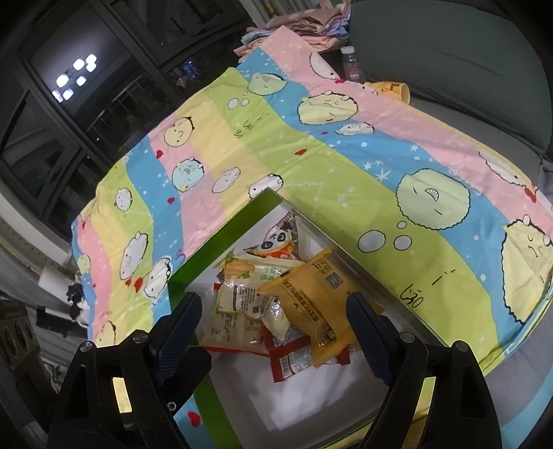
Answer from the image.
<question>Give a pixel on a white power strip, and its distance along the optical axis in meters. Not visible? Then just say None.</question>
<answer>None</answer>
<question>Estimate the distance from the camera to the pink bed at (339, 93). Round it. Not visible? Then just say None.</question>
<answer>None</answer>
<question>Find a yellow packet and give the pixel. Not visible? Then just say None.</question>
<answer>(312, 300)</answer>
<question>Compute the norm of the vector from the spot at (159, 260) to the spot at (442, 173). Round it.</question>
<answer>0.59 m.</answer>
